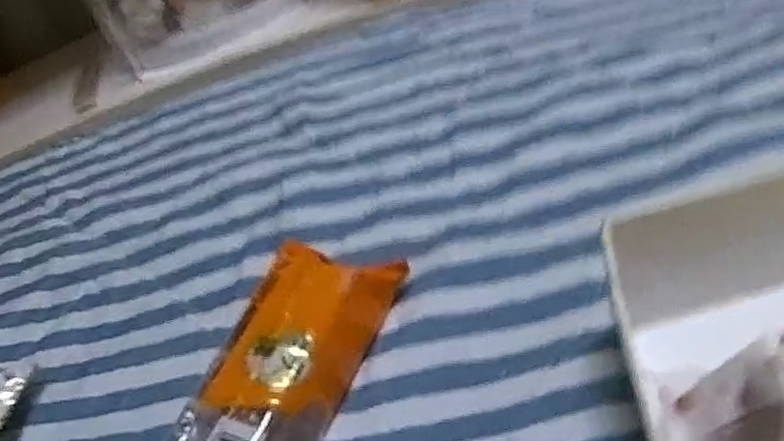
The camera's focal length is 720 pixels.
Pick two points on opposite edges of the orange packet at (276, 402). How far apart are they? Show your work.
Real size ~ 4.4 cm
Edges: (210, 371), (326, 426)
Apparent size = sqrt((326 - 210)**2 + (426 - 371)**2) = 128 px
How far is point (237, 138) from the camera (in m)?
0.38
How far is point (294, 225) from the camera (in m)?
0.32
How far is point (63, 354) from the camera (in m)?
0.32
